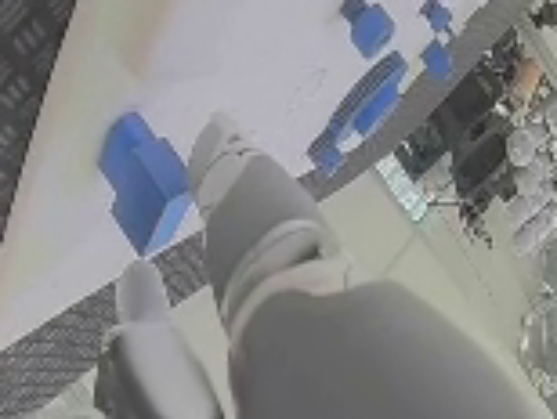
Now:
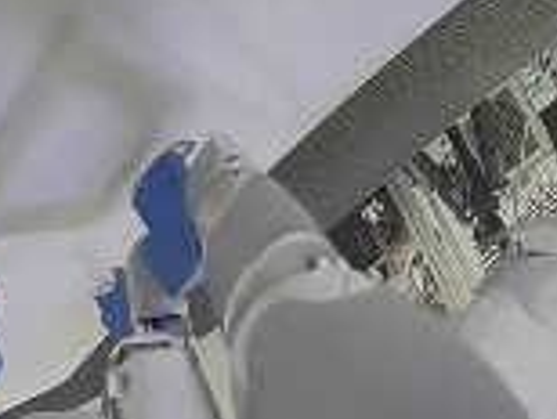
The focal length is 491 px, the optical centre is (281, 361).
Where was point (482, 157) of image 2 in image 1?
out of view
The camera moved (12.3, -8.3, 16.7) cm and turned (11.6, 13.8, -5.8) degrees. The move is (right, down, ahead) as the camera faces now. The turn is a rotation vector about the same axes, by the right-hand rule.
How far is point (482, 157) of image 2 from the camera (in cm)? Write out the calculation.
Match in image 1: out of view, so can't triangulate
Estimated depth ~ 69.8 cm
